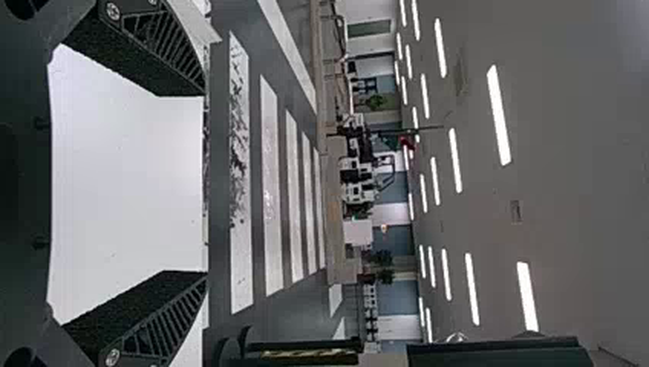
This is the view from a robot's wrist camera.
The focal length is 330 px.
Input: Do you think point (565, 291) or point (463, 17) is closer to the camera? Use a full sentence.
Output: From the camera's viewpoint, the closer of point (565, 291) and point (463, 17) is point (565, 291).
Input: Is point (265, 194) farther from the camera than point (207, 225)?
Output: Yep
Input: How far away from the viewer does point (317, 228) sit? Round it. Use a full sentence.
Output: The camera's distance to point (317, 228) comes out to 5.8 m.
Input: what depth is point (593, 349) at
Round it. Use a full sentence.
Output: In this image, the depth of point (593, 349) is roughly 2.6 m.
